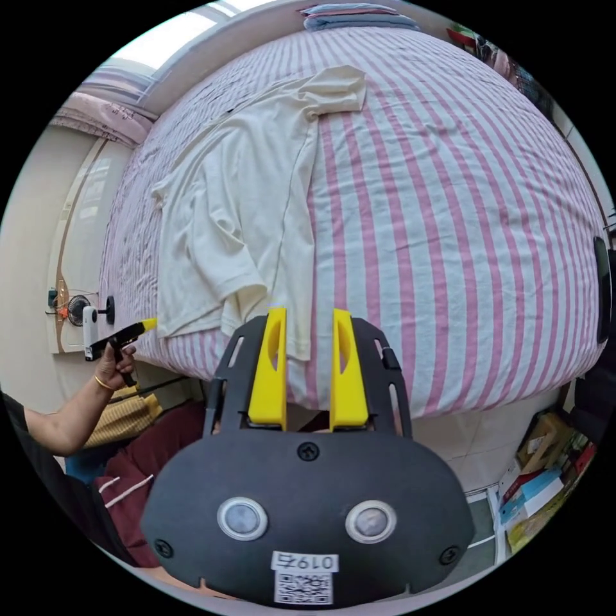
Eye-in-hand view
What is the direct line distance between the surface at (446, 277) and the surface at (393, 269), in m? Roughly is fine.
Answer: 0.06 m
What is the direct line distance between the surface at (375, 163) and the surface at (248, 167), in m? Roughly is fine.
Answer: 0.22 m
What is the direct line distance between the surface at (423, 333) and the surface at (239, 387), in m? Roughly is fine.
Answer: 0.18 m
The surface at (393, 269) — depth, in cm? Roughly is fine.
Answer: 18 cm
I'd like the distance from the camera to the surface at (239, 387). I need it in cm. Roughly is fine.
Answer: 7 cm
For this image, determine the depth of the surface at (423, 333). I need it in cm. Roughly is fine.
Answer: 17 cm
